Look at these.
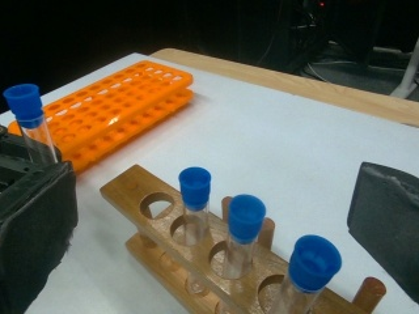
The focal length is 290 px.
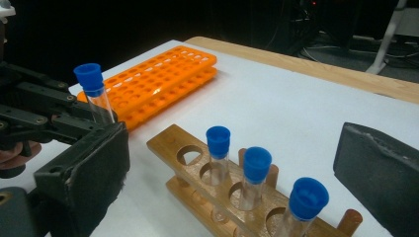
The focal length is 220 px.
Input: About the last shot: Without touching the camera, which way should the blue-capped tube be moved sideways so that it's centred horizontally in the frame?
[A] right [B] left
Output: A
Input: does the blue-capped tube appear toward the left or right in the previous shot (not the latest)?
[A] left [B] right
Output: A
